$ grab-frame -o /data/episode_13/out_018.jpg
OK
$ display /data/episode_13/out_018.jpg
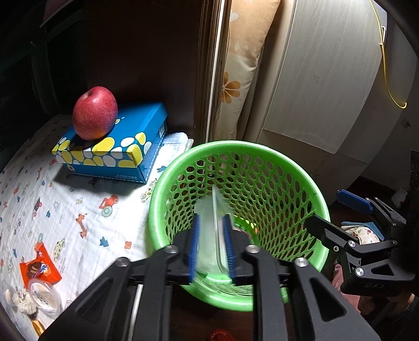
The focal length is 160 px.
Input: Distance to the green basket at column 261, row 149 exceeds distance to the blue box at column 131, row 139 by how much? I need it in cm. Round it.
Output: Around 7 cm.
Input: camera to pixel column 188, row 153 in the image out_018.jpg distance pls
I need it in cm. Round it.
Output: Around 25 cm.
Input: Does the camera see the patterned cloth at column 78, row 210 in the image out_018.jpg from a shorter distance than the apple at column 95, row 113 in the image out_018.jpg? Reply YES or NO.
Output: NO.
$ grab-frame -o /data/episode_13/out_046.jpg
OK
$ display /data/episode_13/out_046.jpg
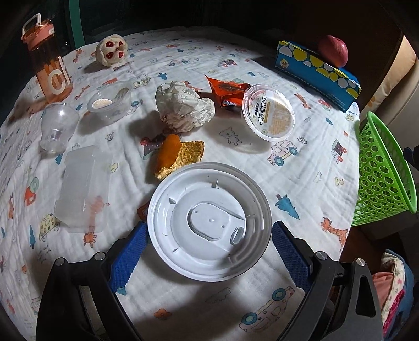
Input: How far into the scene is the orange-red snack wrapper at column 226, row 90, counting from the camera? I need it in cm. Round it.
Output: Around 18 cm.
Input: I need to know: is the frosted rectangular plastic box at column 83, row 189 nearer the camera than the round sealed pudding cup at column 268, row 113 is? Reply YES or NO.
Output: YES.
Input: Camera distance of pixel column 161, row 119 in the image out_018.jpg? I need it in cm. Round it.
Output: Around 29 cm.
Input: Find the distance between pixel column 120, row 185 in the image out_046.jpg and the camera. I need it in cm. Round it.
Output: Around 14 cm.
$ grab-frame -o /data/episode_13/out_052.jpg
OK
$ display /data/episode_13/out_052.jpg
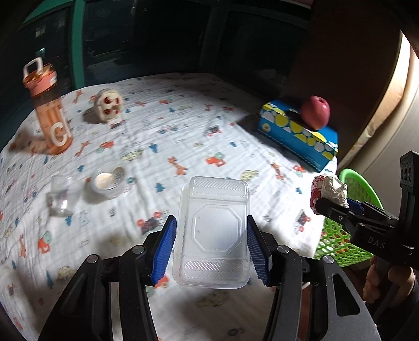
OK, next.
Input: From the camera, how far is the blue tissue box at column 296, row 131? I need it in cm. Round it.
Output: Around 34 cm.
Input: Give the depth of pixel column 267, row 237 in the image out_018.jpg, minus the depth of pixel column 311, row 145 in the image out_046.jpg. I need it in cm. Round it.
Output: 17 cm.
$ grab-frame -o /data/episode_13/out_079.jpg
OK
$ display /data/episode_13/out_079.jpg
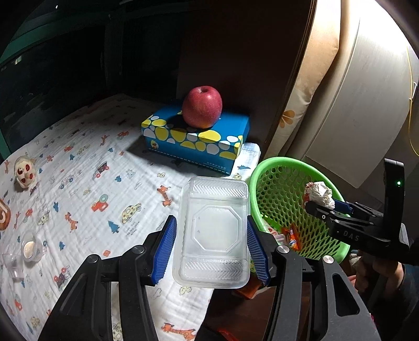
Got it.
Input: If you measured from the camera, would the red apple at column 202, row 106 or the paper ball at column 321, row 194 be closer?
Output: The paper ball.
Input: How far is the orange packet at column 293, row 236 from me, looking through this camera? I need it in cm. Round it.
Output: Around 43 cm.
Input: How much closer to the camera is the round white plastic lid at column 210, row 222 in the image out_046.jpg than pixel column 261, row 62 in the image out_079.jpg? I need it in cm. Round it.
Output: 17 cm.
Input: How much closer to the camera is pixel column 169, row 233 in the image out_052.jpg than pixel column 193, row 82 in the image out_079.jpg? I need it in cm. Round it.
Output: 29 cm.
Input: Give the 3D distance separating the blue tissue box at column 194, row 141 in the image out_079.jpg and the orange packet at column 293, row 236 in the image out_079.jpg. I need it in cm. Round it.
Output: Around 40 cm.
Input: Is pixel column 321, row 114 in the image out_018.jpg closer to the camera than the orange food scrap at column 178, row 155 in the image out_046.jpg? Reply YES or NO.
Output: NO.
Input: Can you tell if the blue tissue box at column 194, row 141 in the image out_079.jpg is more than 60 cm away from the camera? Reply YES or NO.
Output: NO.
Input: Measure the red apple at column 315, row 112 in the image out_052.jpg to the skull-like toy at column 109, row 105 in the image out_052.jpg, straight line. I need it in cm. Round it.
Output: Around 49 cm.
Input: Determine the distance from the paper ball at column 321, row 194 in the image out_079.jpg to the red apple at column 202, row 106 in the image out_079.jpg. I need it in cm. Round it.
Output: Around 24 cm.
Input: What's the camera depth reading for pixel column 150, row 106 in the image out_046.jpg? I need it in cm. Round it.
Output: Around 20 cm.
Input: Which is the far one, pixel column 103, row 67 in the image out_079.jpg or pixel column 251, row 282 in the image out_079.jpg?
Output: Pixel column 103, row 67 in the image out_079.jpg.
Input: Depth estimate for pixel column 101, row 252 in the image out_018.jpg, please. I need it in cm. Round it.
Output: Around 19 cm.
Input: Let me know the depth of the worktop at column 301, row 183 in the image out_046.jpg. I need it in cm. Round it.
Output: Around 16 cm.
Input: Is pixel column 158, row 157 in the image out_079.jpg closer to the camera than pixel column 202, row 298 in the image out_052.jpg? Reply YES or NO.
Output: NO.
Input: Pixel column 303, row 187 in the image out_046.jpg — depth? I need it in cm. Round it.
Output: Around 16 cm.
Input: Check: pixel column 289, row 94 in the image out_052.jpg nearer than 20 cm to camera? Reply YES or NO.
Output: NO.
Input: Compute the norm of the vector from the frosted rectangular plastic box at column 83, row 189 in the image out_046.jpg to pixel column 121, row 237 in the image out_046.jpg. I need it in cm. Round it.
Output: Around 5 cm.
